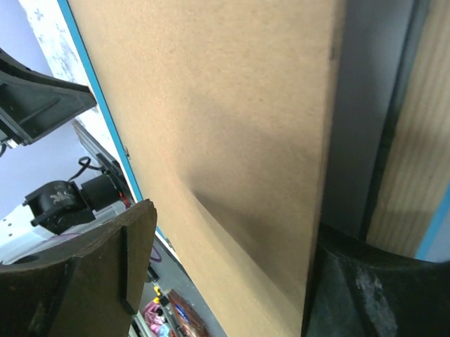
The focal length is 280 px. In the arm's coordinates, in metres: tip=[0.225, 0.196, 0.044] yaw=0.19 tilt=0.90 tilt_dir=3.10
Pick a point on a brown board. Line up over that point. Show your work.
Brown board: pixel (218, 87)
Going straight down, the gripper lands at: (216, 205)
Error right in the image ≈ 0.011 m
Error up in the image ≈ 0.071 m
Image right, in the arm's axes = (cos(yaw), sin(yaw)) = (cos(0.19), sin(0.19)) = (0.982, 0.189)
Image up, in the arm's axes = (-sin(yaw), cos(yaw)) = (-0.189, 0.982)
Move = error right * image right + error up * image up = 0.011 * (0.982, 0.189) + 0.071 * (-0.189, 0.982) = (-0.003, 0.072) m
Goal = tip + move = (0.225, 0.196) + (-0.003, 0.072) = (0.222, 0.268) m
Distance to move = sqrt((-0.003)^2 + 0.072^2) = 0.072 m
Lined up before moving (within 0.02 m)? 0.072 >= 0.02, so no
